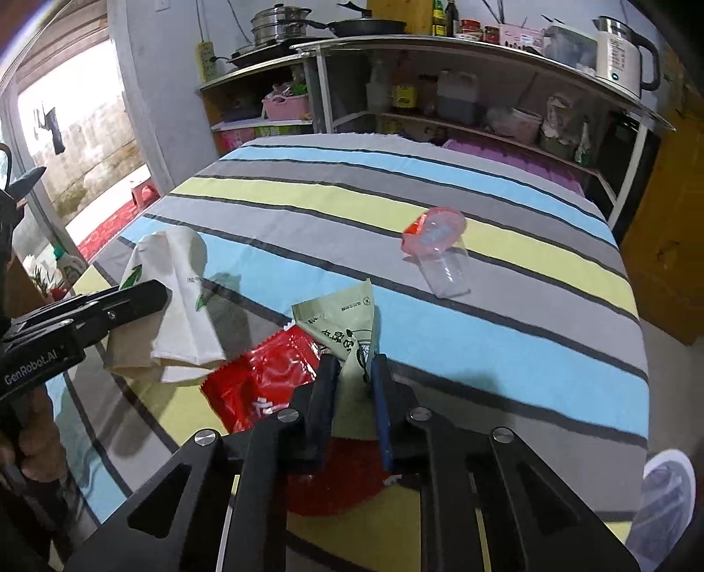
Is there a shiny red foil wrapper in view?
Answer:
Yes.
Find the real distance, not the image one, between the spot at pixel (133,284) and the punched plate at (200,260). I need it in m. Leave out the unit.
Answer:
Not visible.
